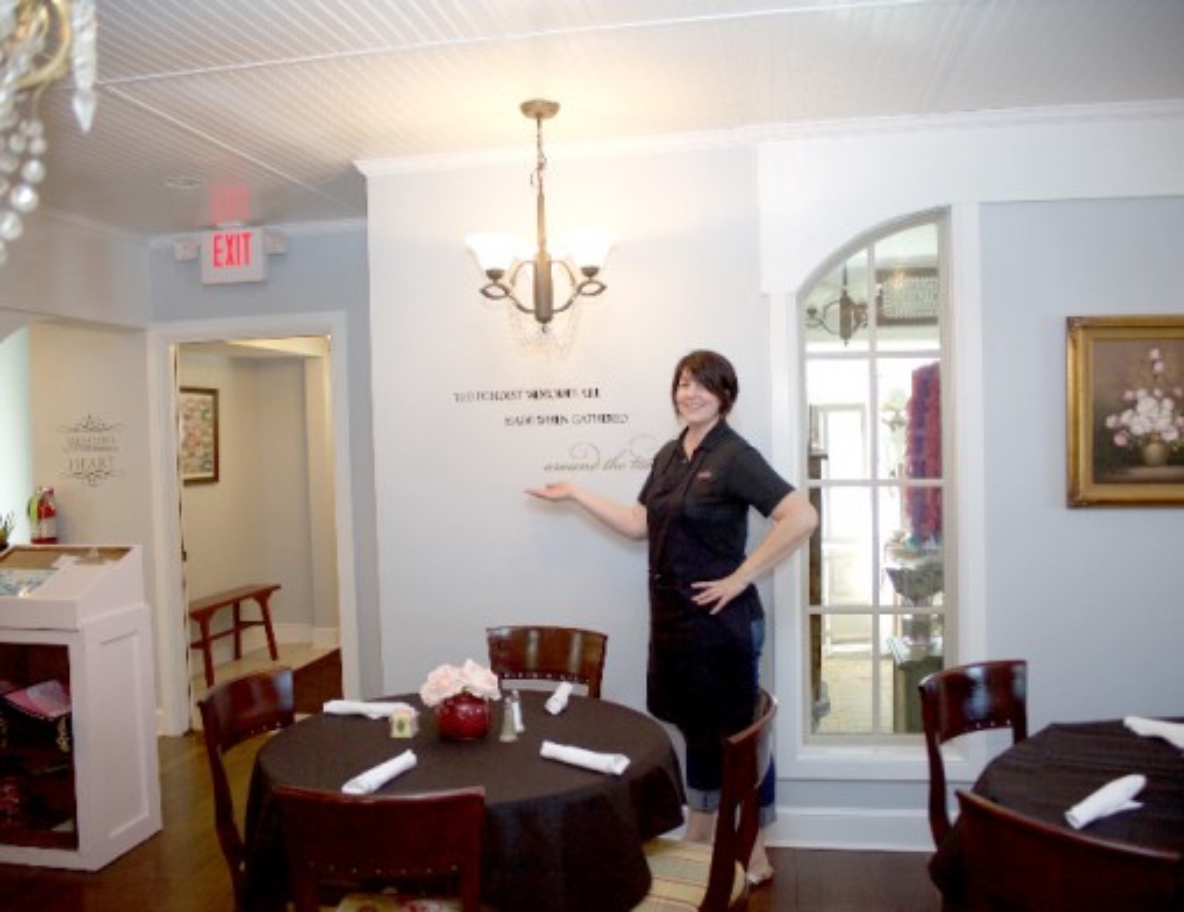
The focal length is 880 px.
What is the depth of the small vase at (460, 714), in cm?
209.8
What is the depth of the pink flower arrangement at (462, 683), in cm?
212.0
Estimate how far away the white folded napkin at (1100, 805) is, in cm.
160.7
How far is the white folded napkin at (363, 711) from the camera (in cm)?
230.0
